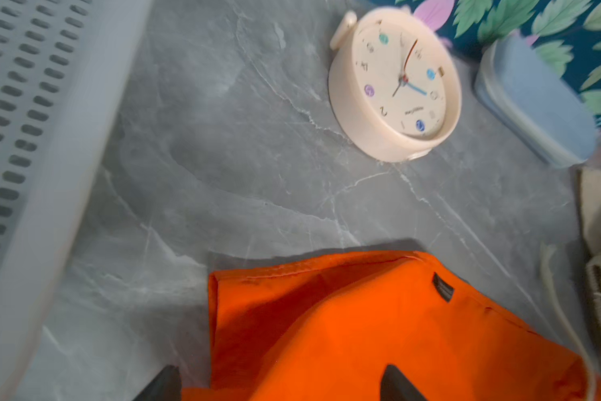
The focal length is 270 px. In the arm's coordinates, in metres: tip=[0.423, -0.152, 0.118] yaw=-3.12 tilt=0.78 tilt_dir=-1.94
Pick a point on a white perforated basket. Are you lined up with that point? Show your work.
White perforated basket: pixel (23, 52)
Spot straight below the gripper: (232, 344)
Gap right in the image ~ -0.137 m
Gap up in the image ~ 0.168 m
Image right, in the arm's axes = (cos(yaw), sin(yaw)) = (cos(-3.12), sin(-3.12)) = (-1.000, -0.022)
Image up, in the arm's axes = (-sin(yaw), cos(yaw)) = (0.022, -1.000)
Move = gap right * image right + gap up * image up = -0.137 * (-1.000, -0.022) + 0.168 * (0.022, -1.000) = (0.141, -0.165) m
Goal = tip + move = (0.423, -0.152) + (0.141, -0.165) = (0.564, -0.317) m
Length of the move = sqrt(0.141**2 + (-0.165)**2) = 0.217 m
Lined up (within 0.02 m)? 0.217 >= 0.02, so no
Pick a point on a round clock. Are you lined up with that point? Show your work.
Round clock: pixel (392, 81)
Spot straight below the gripper: (232, 344)
Gap right in the image ~ 0.131 m
Gap up in the image ~ 0.203 m
Image right, in the arm's axes = (cos(yaw), sin(yaw)) = (cos(-3.12), sin(-3.12)) = (-1.000, -0.022)
Image up, in the arm's axes = (-sin(yaw), cos(yaw)) = (0.022, -1.000)
Move = gap right * image right + gap up * image up = 0.131 * (-1.000, -0.022) + 0.203 * (0.022, -1.000) = (-0.127, -0.206) m
Goal = tip + move = (0.423, -0.152) + (-0.127, -0.206) = (0.296, -0.358) m
Length of the move = sqrt((-0.127)**2 + (-0.206)**2) = 0.242 m
Lined up (within 0.02 m)? 0.242 >= 0.02, so no
